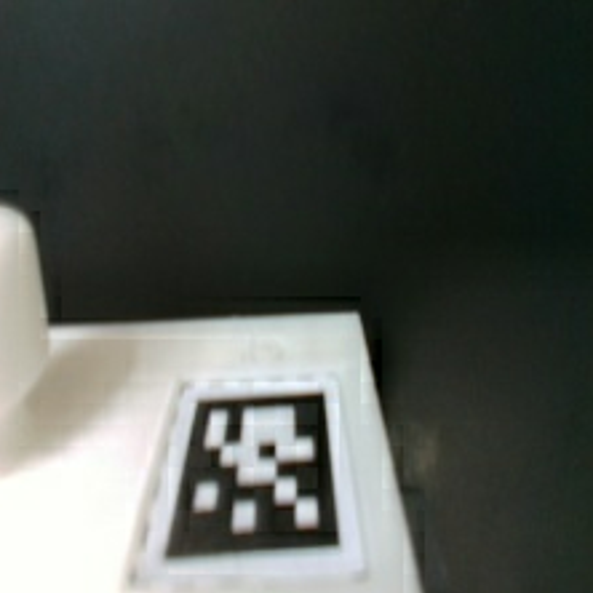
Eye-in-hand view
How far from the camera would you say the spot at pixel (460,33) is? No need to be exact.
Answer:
~8cm
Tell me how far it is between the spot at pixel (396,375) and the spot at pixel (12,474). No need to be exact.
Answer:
~7cm
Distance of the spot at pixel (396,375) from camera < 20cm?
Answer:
Yes
